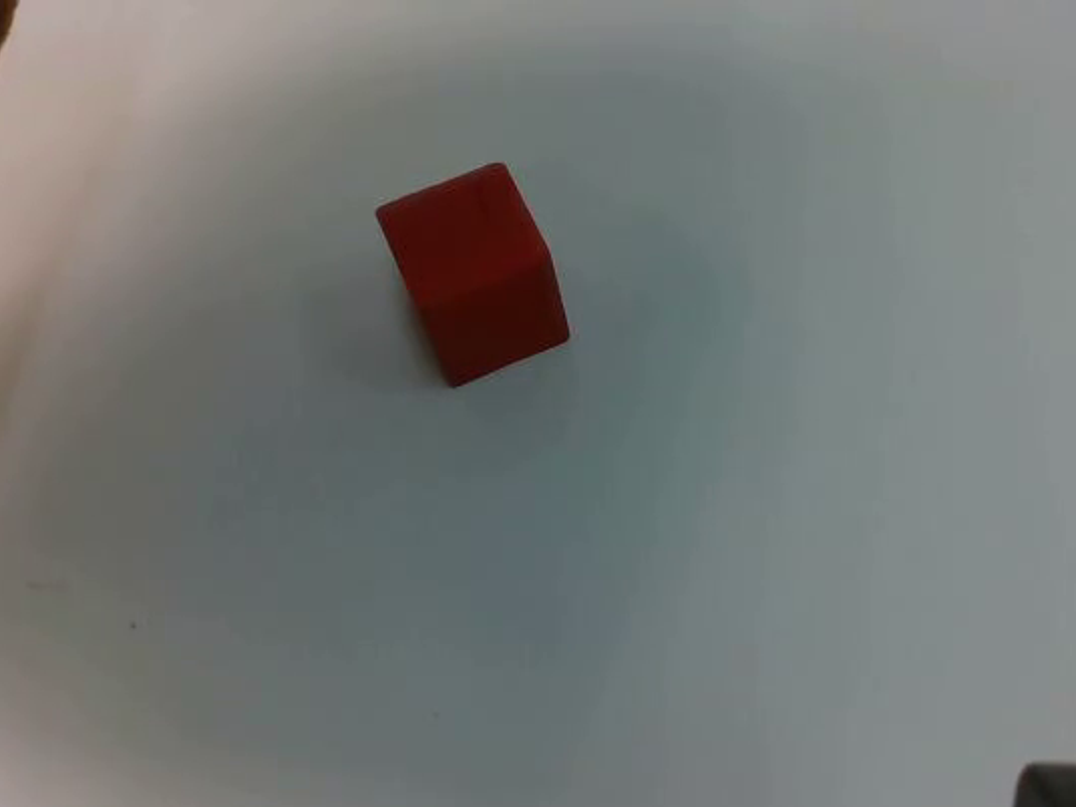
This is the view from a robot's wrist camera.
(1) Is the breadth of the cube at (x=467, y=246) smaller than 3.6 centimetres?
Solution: No.
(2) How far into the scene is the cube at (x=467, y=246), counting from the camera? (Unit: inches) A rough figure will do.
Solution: About 16 inches.
